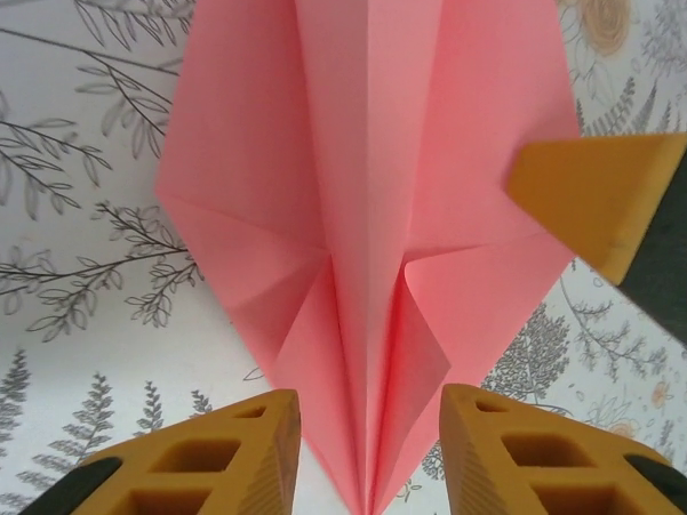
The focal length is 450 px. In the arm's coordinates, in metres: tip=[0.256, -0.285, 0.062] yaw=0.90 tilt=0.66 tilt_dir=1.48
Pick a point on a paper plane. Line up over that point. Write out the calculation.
Paper plane: pixel (366, 195)
Going straight down, the gripper lands at: (297, 356)
Gap right in the picture ≈ 0.008 m
Gap up in the picture ≈ 0.045 m
Picture right, in the arm's axes = (cos(yaw), sin(yaw)) = (cos(0.90), sin(0.90)) = (0.622, 0.783)
Picture up, in the arm's axes = (-sin(yaw), cos(yaw)) = (-0.783, 0.622)
Move = gap right × picture right + gap up × picture up = 0.008 × (0.622, 0.783) + 0.045 × (-0.783, 0.622) = (-0.030, 0.034) m
Goal = tip + move = (0.256, -0.285) + (-0.030, 0.034) = (0.226, -0.251) m
Distance to move = √((-0.030)² + 0.034²) = 0.045 m
Lined up before the move (within 0.02 m)? 0.045 ≥ 0.02, so no
